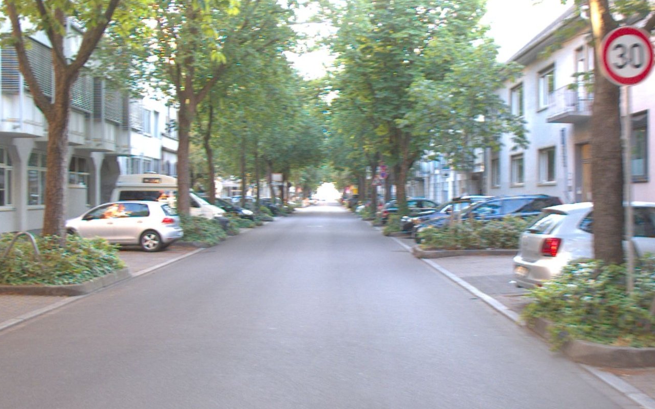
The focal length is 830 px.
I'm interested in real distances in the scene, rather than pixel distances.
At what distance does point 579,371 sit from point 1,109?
20.4m

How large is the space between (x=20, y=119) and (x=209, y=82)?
733 centimetres

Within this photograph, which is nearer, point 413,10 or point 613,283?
point 613,283

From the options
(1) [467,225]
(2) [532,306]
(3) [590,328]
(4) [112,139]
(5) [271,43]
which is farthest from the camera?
(4) [112,139]

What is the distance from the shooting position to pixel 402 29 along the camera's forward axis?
33.2 meters

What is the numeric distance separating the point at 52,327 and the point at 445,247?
13.4 meters

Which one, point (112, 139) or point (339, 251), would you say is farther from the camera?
point (112, 139)

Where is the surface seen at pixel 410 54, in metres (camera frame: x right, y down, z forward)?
(3.39, -5.87, 33.76)

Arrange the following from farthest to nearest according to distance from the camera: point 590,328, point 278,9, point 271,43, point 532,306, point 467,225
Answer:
point 271,43, point 278,9, point 467,225, point 532,306, point 590,328

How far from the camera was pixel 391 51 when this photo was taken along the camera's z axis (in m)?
34.2

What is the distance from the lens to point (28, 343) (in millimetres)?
9378

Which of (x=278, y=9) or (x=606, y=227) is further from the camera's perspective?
(x=278, y=9)

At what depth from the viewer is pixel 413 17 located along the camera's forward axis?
103ft

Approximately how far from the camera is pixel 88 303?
12.9 metres

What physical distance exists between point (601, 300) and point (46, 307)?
8.21m

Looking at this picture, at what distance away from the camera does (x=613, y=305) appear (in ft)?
29.2

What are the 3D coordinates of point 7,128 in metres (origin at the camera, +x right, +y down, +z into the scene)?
(-9.95, -2.27, 25.88)

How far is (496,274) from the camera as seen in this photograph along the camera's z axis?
16471 millimetres

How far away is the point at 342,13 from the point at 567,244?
1875 cm

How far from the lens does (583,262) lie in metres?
9.58

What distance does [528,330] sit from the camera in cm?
1000

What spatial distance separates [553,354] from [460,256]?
1317 centimetres

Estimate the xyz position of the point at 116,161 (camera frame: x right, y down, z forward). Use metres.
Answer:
(-10.74, -2.10, 42.35)
